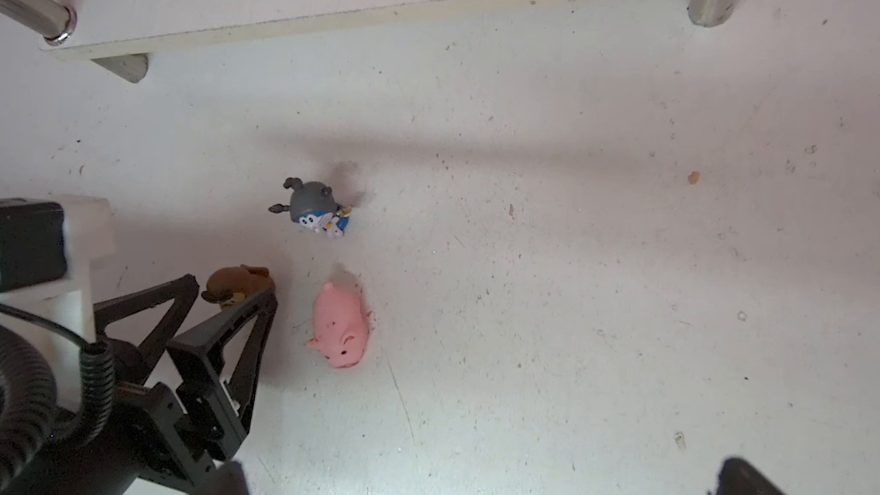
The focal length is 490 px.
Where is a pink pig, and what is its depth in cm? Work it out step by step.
Location: (338, 316)
Opposite edges: (313, 321), (368, 331)
Size in pixels = √((368 − 313)² + (331 − 321)²) = 56 px
True size ≈ 3.4 cm
Distance = focal length × true size ÷ size in pixels = 490 × 3.4 ÷ 56 = 29.8 cm
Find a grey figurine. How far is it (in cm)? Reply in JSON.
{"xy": [314, 209], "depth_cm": 31.8}
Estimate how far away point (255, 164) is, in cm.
38.2
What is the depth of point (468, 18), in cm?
36.4
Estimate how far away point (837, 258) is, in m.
0.27
